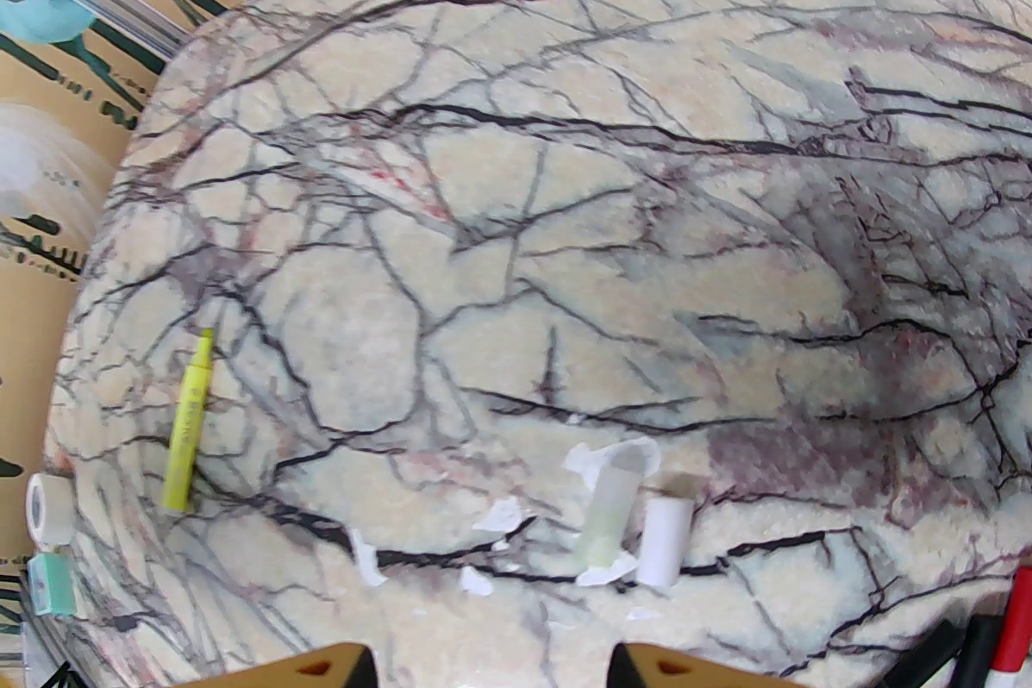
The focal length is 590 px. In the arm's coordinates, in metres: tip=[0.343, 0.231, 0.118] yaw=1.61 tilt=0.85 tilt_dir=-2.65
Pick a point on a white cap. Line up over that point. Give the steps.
White cap: pixel (668, 517)
Going straight down, the gripper lands at: (645, 558)
Offset right in the image ~ 0.009 m
Offset up in the image ~ 0.014 m
Image right, in the arm's axes = (cos(yaw), sin(yaw)) = (cos(1.61), sin(1.61)) = (-0.039, 0.999)
Image up, in the arm's axes = (-sin(yaw), cos(yaw)) = (-0.999, -0.039)
Move = offset right * image right + offset up * image up = 0.009 * (-0.039, 0.999) + 0.014 * (-0.999, -0.039) = (-0.014, 0.008) m
Target = tip + move = (0.343, 0.231) + (-0.014, 0.008) = (0.329, 0.239) m
Length of the move = sqrt((-0.014)**2 + 0.008**2) = 0.016 m
Already lined up (within 0.02 m)? 0.016 < 0.02, so yes
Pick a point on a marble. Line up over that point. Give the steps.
Marble: pixel (745, 184)
Going straight down, the gripper lands at: (645, 558)
Offset right in the image ~ 0.048 m
Offset up in the image ~ 0.139 m
Image right, in the arm's axes = (cos(yaw), sin(yaw)) = (cos(1.61), sin(1.61)) = (-0.039, 0.999)
Image up, in the arm's axes = (-sin(yaw), cos(yaw)) = (-0.999, -0.039)
Move = offset right * image right + offset up * image up = 0.048 * (-0.039, 0.999) + 0.139 * (-0.999, -0.039) = (-0.141, 0.043) m
Target = tip + move = (0.343, 0.231) + (-0.141, 0.043) = (0.202, 0.274) m
Length of the move = sqrt((-0.141)**2 + 0.043**2) = 0.147 m
Already lined up (within 0.02 m)? 0.147 >= 0.02, so no
